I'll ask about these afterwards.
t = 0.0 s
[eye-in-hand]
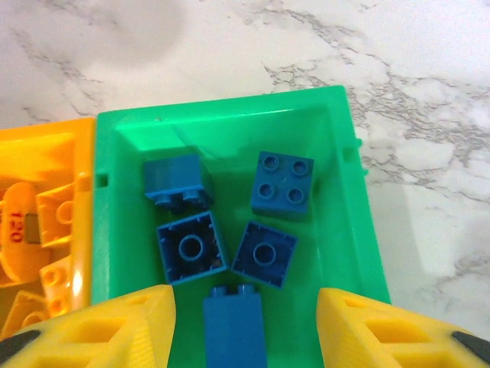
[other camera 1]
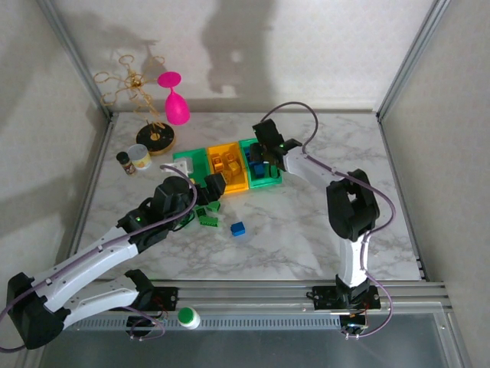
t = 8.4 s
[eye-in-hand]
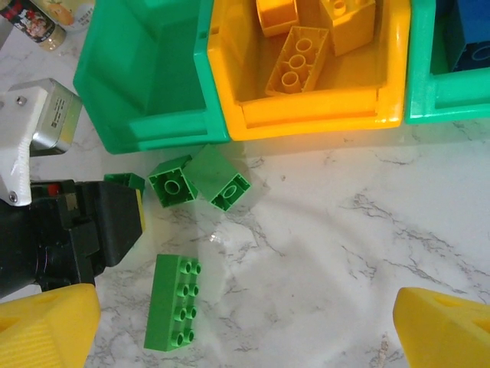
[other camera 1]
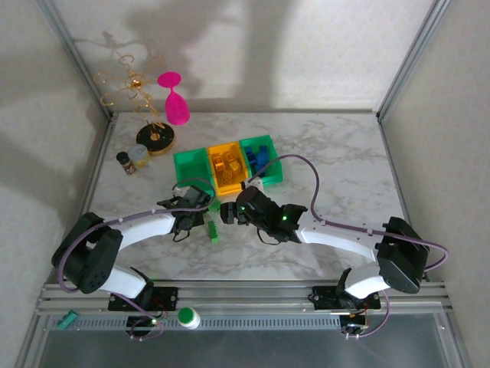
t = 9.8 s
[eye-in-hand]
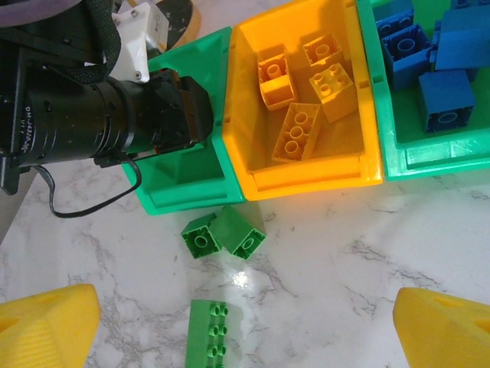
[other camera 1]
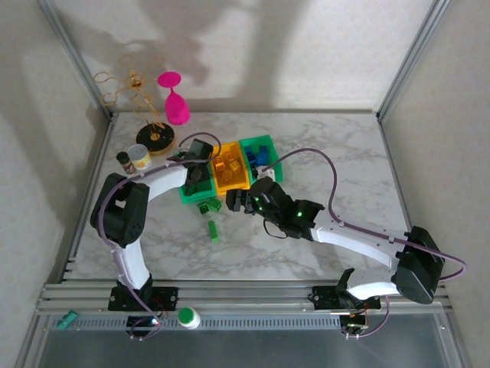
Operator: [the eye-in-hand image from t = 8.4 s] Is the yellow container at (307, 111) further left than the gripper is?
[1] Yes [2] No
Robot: 2
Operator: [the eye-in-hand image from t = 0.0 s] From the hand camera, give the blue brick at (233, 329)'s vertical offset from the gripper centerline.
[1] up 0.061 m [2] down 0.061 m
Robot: 2
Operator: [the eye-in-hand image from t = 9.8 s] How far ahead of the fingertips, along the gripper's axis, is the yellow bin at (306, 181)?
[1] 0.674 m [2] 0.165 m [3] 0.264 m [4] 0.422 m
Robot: 2
